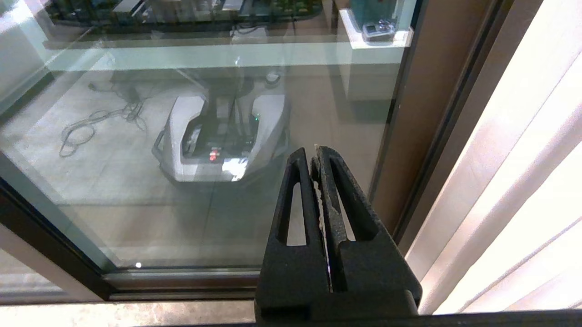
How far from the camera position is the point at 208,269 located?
43.06 inches

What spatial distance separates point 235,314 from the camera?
3.600 ft

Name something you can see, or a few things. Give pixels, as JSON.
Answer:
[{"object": "pale curtain", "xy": [523, 159]}]

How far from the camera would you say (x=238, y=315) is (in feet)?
3.593

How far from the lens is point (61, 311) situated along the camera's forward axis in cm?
110.1
